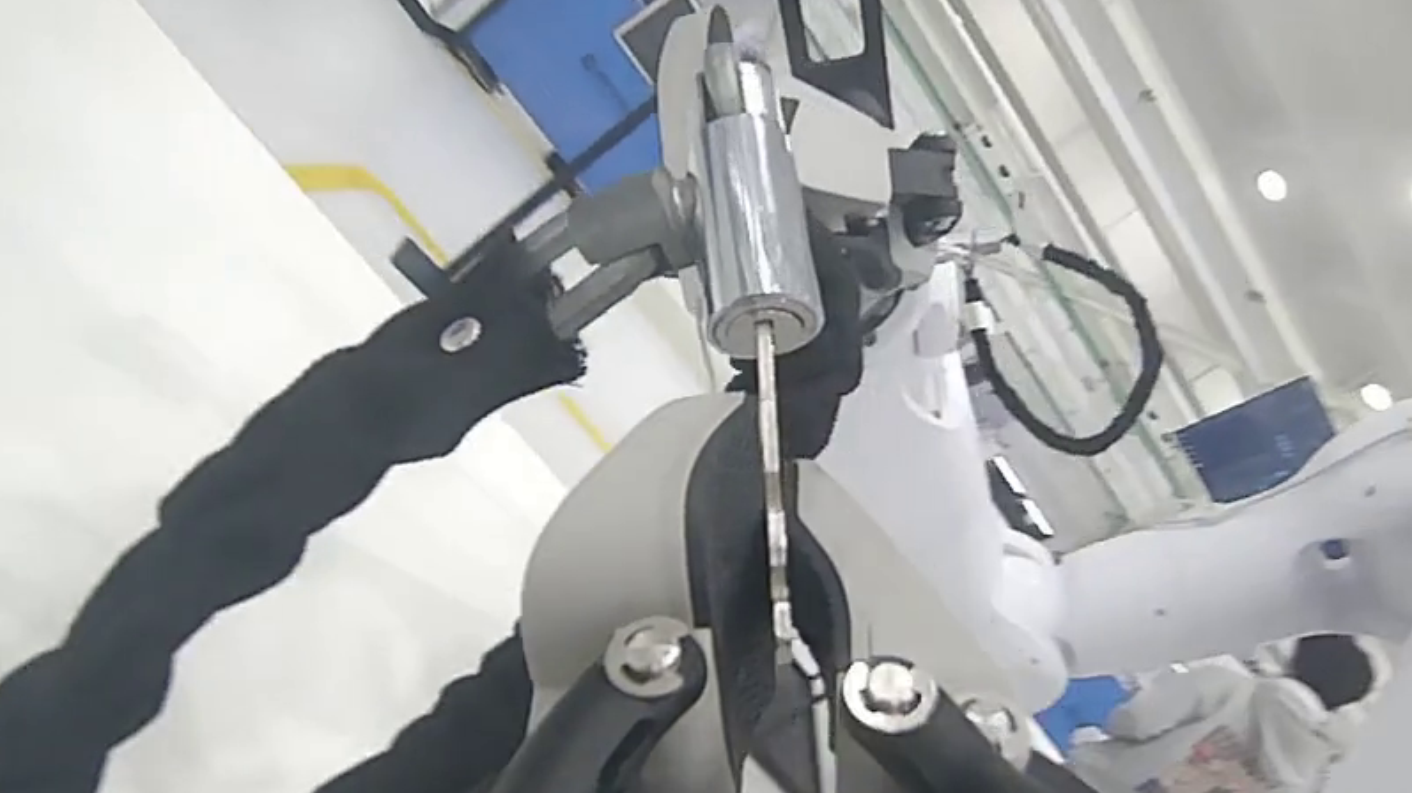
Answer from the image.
Comparing the silver cylinder at [748, 181] with the black sleeve at [394, 376], the nearer to the camera is the silver cylinder.
Side to side, the width of the silver cylinder at [748, 181] is about 0.016 m.
As the crow flies, the silver cylinder at [748, 181] to the black sleeve at [394, 376] is 0.075 m.
